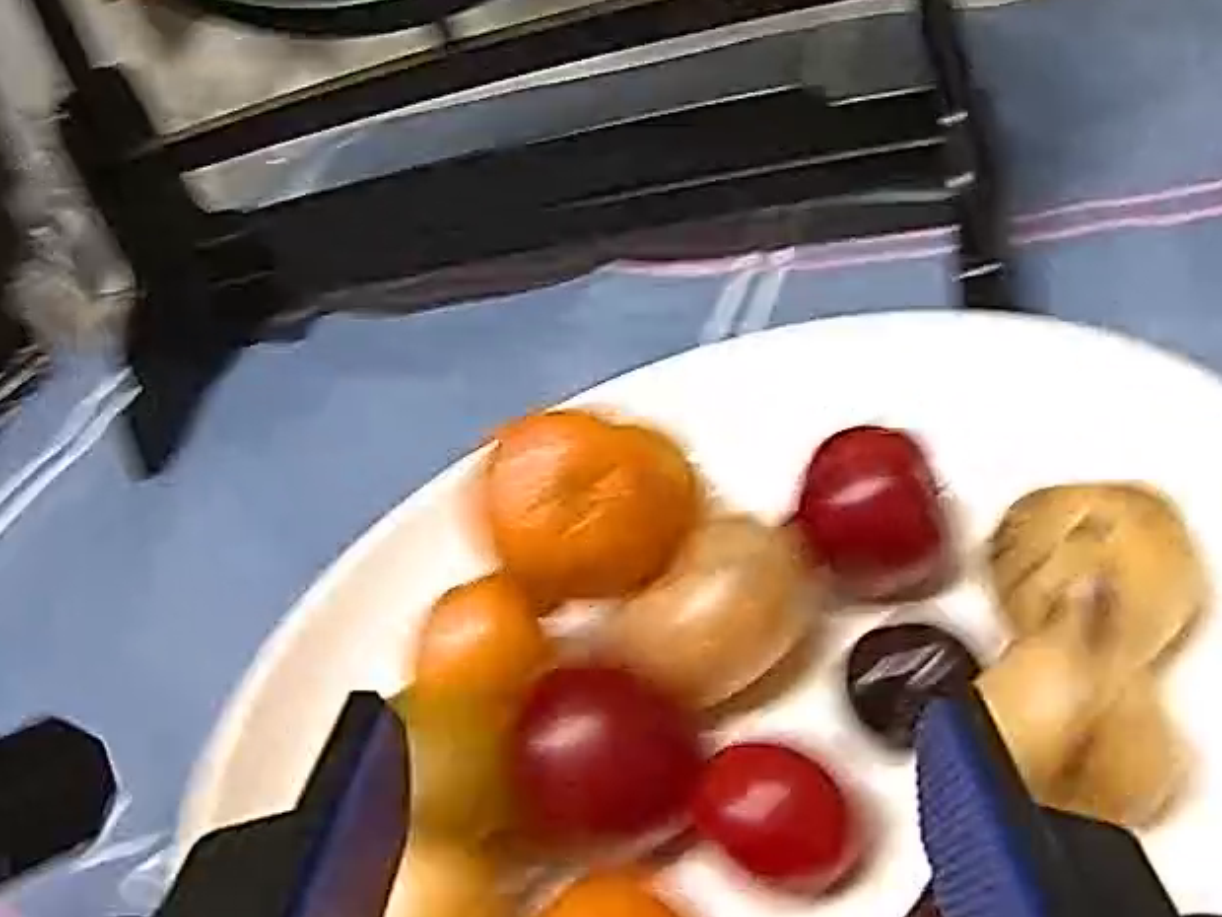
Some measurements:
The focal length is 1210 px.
Q: Estimate the red tomato at pixel [765, 799]'s real width, not how big it looks in the image. Use meters. Round it.
A: about 0.03 meters
Q: What distance is the black stand at pixel [217, 284] from the camera at? Use meters. Round it.
A: about 0.50 meters
